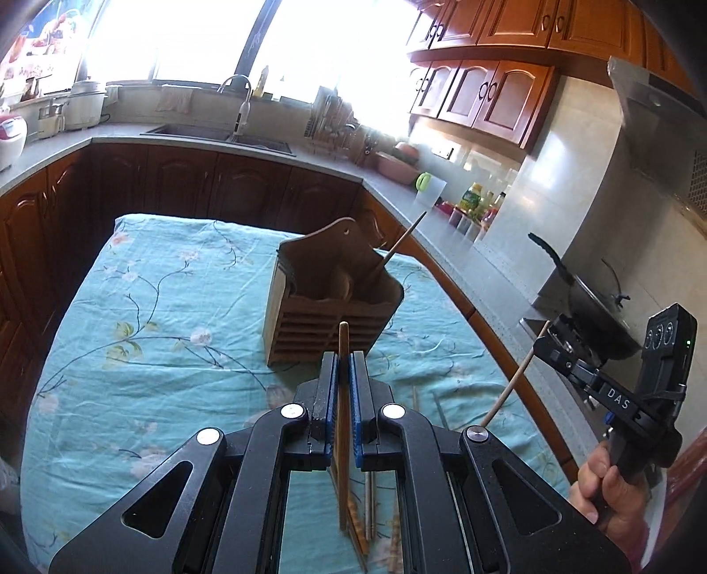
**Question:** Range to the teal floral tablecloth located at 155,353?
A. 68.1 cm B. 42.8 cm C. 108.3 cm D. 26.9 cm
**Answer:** D. 26.9 cm

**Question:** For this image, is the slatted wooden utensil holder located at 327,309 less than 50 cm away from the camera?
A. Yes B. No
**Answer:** A. Yes

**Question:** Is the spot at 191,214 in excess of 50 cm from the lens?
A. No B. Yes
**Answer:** B. Yes

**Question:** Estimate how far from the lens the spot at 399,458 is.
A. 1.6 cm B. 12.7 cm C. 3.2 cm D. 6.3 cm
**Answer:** D. 6.3 cm

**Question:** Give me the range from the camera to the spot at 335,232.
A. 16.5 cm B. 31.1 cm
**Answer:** B. 31.1 cm

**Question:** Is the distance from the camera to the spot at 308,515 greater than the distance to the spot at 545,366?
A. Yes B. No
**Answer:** B. No

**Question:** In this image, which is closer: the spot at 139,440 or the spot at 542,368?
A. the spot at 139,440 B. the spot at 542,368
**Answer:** A. the spot at 139,440

